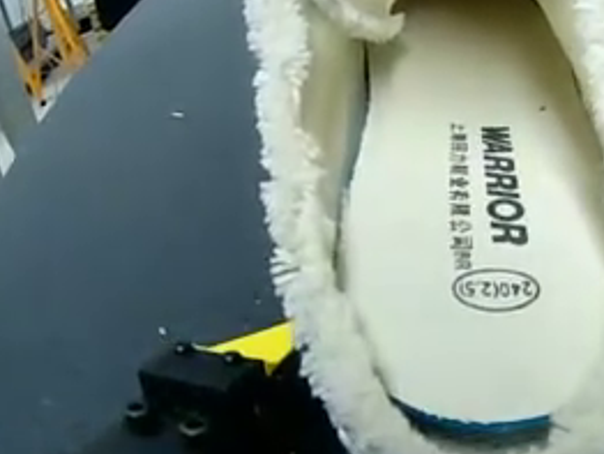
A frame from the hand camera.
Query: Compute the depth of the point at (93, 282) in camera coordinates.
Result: 173 mm
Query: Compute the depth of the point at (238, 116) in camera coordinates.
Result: 224 mm
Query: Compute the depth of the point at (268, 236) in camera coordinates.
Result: 164 mm
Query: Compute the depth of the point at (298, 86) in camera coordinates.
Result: 91 mm
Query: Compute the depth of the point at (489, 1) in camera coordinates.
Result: 140 mm
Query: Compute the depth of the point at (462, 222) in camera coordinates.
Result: 95 mm
